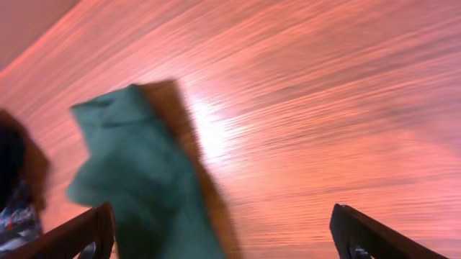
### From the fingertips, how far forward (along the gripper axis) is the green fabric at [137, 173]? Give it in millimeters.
177 millimeters or so.

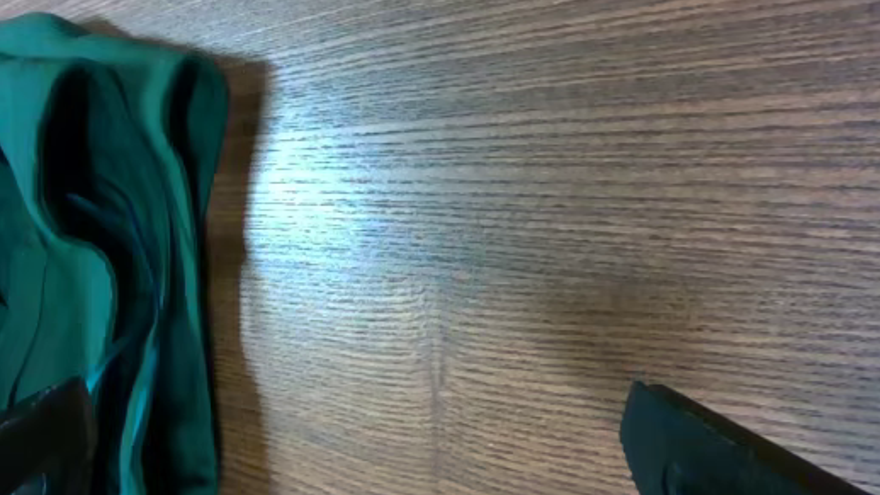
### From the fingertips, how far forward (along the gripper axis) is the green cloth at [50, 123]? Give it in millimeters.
101 millimeters or so.

